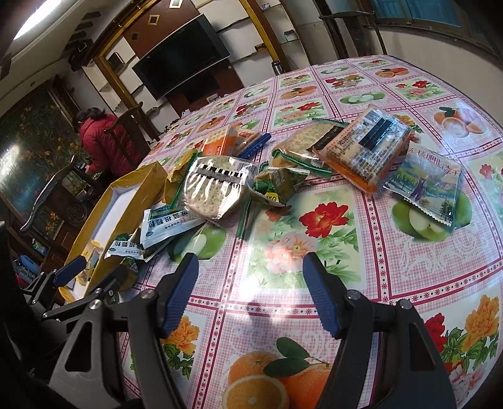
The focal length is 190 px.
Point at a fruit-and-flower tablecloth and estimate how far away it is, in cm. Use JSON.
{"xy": [283, 245], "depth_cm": 15.3}
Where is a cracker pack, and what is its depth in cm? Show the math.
Position in the image: (213, 189)
Opposite edges: (202, 217), (229, 156)
Span in the image = √((229 − 202)² + (217 − 156)²) = 67 px
Physical span ≈ 7.2 cm
Depth = focal length × physical span / span in the image = 190 × 7.2 / 67 = 20.4 cm
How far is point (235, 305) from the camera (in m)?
0.134
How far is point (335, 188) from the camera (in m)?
0.164
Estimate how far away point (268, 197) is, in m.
0.158
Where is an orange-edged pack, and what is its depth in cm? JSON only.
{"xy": [368, 148], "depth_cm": 14.1}
